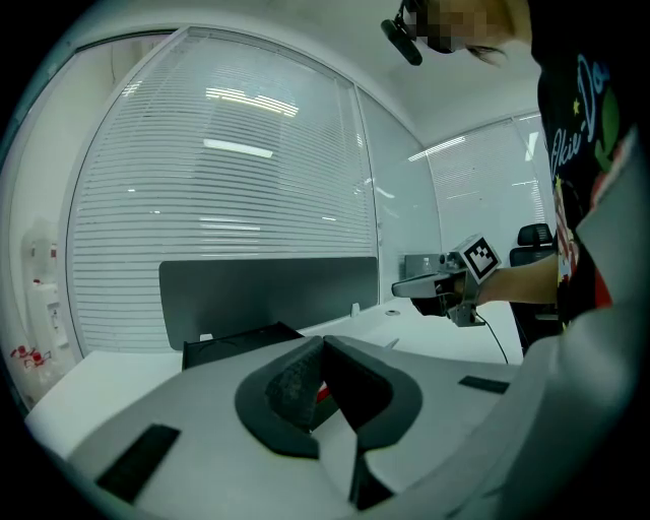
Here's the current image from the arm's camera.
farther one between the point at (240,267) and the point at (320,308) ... point at (320,308)
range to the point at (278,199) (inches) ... 19.4
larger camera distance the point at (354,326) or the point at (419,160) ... point at (419,160)
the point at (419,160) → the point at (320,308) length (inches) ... 69.5
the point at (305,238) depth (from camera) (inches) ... 21.4
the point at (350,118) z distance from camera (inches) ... 29.0
